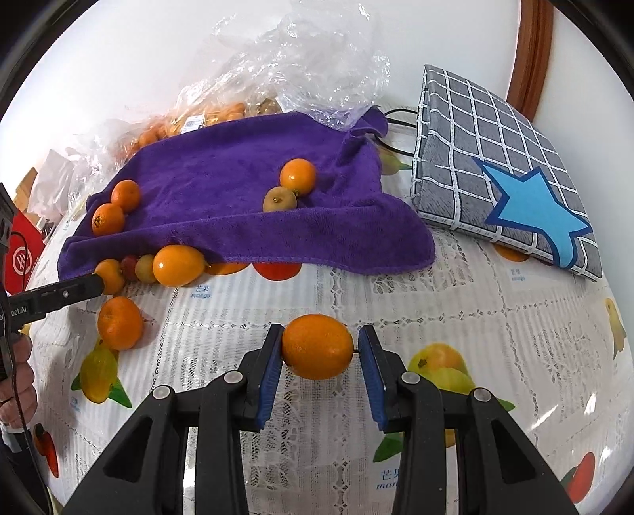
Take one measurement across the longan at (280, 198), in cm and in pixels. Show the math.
Real size ≈ 2.5 cm
Edges: (263, 200), (296, 197)
Size in pixels = sqrt((296 - 263)^2 + (200 - 197)^2) = 33 px
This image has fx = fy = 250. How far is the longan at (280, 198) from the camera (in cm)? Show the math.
Distance = focal length * real size / size in pixels = 250 * 2.5 / 33 = 18.9 cm
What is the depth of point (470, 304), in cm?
14.4
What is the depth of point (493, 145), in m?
0.219
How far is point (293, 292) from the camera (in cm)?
16.0
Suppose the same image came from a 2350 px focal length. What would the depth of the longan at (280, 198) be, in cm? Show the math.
Distance = focal length * real size / size in pixels = 2350 * 2.5 / 33 = 178.0 cm
